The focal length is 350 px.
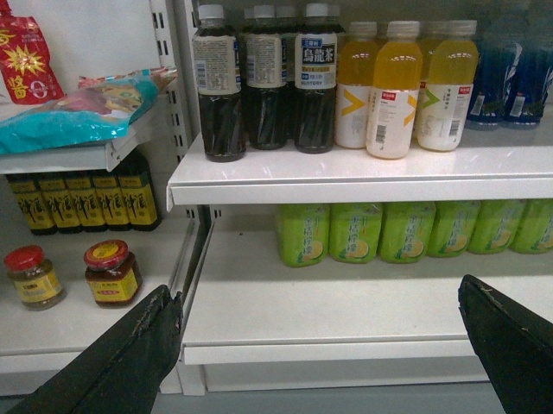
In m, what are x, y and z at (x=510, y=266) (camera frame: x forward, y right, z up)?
(0.717, 0.474, -0.113)

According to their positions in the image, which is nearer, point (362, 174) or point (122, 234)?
point (362, 174)

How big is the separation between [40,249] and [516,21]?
918mm

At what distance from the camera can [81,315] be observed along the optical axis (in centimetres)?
61.9

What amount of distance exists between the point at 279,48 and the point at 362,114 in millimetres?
158

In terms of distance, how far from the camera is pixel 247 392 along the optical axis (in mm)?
685

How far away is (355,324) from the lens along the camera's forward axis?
596 mm

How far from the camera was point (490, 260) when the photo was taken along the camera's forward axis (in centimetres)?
73.0

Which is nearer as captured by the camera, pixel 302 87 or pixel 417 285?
pixel 302 87

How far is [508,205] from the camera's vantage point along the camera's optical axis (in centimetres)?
68.0

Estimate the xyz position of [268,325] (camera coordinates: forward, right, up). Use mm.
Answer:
(599, -24, -196)

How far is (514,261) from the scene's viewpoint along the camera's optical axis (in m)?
0.727

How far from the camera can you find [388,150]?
0.519 metres

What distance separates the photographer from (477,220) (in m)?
0.700

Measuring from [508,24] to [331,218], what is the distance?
1.484 ft

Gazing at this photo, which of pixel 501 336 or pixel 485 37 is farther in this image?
pixel 485 37

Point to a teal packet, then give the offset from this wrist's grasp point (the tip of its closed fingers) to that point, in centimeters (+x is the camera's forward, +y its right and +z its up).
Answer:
(79,116), offset (32.8, -25.9, 14.0)

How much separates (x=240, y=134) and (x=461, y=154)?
0.348m
